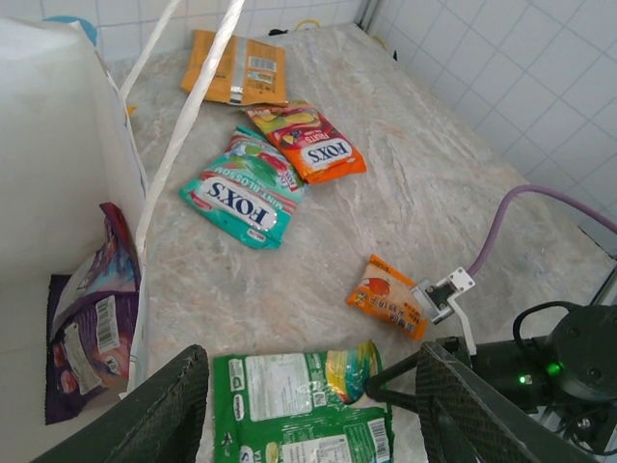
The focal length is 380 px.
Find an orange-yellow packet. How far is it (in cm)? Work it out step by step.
Location: (382, 294)
Endpoints: (361, 279), (421, 313)
Span in pixels = sqrt((421 - 361)^2 + (313 - 279)^2) = 69 px
Physical span: about 8.3 cm
Depth = focal length * physical span / span in pixels = 380 * 8.3 / 69 = 45.7 cm
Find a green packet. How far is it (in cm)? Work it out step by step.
Location: (290, 407)
Endpoints: (214, 403), (374, 401)
Span in pixels = sqrt((374 - 214)^2 + (403 - 401)^2) = 160 px
Physical span: about 15.2 cm
Depth = focal length * physical span / span in pixels = 380 * 15.2 / 160 = 36.1 cm
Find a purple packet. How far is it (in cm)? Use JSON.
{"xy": [93, 304], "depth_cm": 26.6}
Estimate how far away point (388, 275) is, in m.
0.472
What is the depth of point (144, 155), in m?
0.487
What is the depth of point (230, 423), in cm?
33.8
